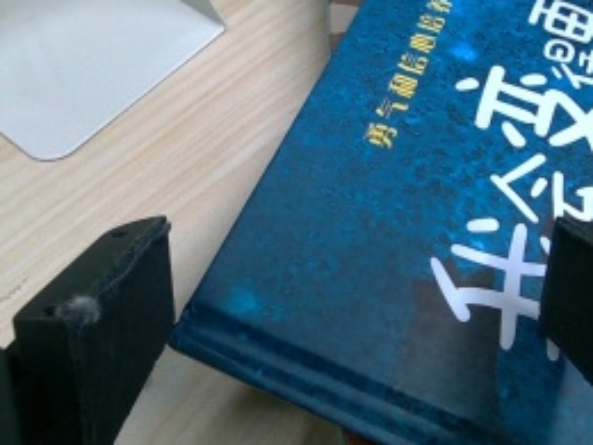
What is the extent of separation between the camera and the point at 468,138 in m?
0.116

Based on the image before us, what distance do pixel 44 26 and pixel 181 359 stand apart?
14.0cm

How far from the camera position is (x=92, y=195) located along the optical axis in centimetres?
15.7

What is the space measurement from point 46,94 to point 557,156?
163 mm

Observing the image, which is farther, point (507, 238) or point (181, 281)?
point (181, 281)

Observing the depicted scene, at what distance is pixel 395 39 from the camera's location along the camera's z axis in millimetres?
139

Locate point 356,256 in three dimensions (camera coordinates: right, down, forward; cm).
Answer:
(1.2, 0.7, 9.9)

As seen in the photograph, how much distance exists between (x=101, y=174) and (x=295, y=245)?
0.089 meters

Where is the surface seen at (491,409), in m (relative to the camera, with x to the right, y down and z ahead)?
(0.034, 0.033, 0.086)

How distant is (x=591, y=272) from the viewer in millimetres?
78

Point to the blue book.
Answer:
[468,144]

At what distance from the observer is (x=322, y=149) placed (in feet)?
0.376

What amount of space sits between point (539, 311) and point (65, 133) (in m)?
0.151

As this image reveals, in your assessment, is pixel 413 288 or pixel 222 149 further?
pixel 222 149

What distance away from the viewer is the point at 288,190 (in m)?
0.107

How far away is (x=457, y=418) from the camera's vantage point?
85mm

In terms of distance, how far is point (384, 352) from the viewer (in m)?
0.090

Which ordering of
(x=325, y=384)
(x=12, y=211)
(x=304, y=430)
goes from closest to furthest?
1. (x=325, y=384)
2. (x=304, y=430)
3. (x=12, y=211)
